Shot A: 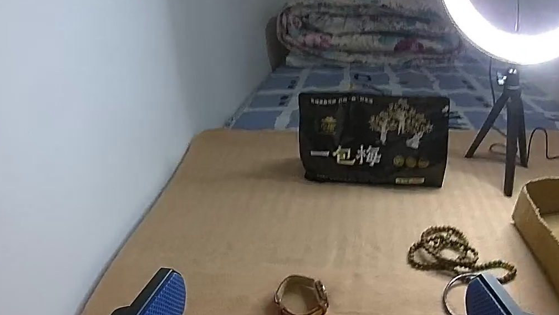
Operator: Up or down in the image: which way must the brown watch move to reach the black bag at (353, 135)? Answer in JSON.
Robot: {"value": "up"}
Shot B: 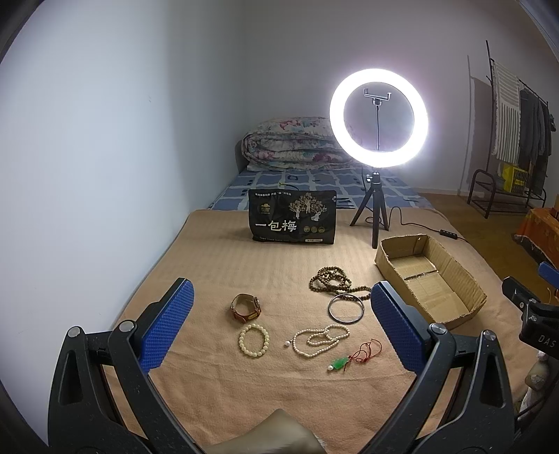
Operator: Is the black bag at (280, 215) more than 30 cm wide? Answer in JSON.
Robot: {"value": false}
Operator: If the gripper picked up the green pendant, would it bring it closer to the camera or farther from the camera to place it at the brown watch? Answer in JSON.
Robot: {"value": "farther"}
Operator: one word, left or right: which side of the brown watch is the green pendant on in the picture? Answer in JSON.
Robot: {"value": "right"}
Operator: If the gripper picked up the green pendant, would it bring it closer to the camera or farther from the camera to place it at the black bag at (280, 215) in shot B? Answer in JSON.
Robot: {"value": "farther"}
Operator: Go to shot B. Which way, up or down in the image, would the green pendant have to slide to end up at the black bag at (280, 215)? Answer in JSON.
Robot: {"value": "up"}
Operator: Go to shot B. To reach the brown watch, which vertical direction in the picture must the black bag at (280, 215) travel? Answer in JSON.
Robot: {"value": "down"}
